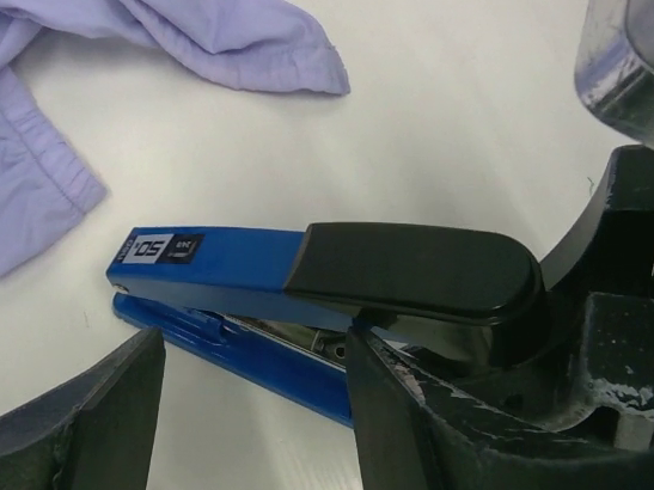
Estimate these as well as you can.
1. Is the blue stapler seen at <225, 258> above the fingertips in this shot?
yes
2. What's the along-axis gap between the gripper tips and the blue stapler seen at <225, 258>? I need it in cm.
2.4 centimeters
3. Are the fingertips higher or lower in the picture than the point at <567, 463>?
higher
